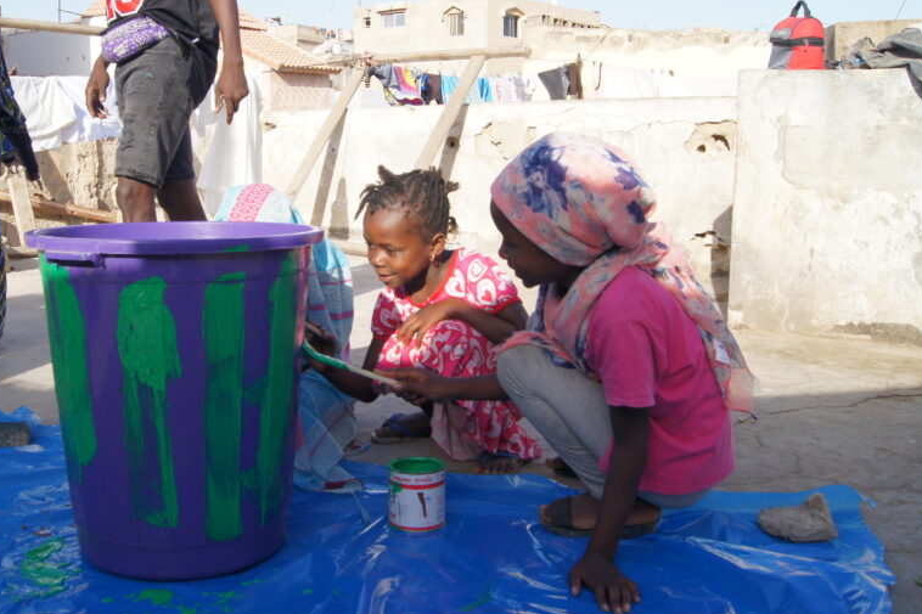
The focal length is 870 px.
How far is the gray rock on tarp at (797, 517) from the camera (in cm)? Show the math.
Opposite edges: (756, 520), (834, 520)
True size ≈ 17.1 cm
Size in pixels = 834 − 756 = 78 px
Distance = focal length × true size / size in pixels = 870 × 17.1 / 78 = 190.7 cm
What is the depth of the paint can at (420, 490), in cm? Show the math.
Opposite edges: (416, 456), (416, 532)
True size ≈ 17.1 cm
Size in pixels = 532 − 456 = 76 px
Distance = focal length × true size / size in pixels = 870 × 17.1 / 76 = 195.8 cm
